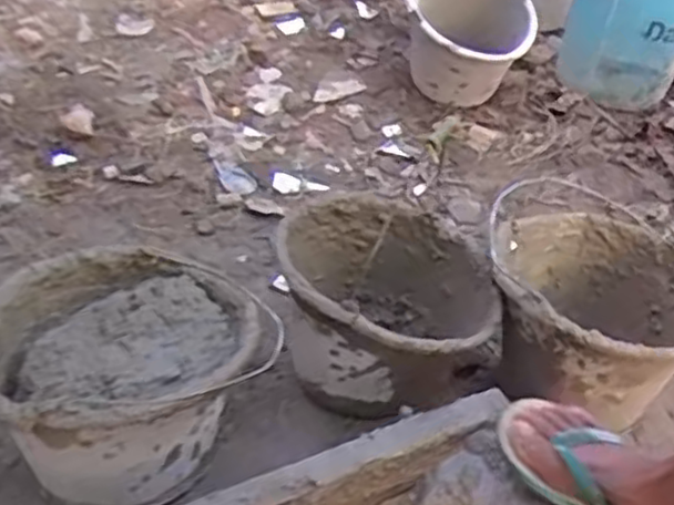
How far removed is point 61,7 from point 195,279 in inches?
46.72

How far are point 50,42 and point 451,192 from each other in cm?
93.4

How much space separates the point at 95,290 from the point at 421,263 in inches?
16.93

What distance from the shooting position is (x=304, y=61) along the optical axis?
6.016ft

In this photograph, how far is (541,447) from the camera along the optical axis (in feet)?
2.720

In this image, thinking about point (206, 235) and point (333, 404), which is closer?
point (333, 404)

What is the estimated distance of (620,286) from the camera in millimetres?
1136

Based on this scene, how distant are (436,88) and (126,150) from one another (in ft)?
2.030

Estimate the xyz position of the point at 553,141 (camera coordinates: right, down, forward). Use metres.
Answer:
(0.443, -0.228, 1.610)

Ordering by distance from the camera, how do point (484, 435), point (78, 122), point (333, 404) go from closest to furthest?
point (484, 435)
point (333, 404)
point (78, 122)

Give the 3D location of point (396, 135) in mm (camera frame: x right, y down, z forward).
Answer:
(120, -234, 1608)

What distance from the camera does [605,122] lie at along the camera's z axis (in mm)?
1667

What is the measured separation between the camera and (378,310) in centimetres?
119.6

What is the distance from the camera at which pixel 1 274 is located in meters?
1.285

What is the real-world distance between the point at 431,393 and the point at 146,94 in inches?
35.40

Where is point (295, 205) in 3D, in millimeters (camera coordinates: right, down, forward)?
(-72, -84, 1457)

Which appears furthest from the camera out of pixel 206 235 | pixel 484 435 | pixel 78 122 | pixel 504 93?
pixel 504 93

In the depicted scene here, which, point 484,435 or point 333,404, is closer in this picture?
point 484,435

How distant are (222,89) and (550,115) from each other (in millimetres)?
697

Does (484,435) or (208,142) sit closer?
(484,435)

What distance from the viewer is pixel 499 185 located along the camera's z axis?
151.1 cm

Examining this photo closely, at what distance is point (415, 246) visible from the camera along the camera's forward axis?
3.702 feet

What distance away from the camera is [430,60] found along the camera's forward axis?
163.1cm
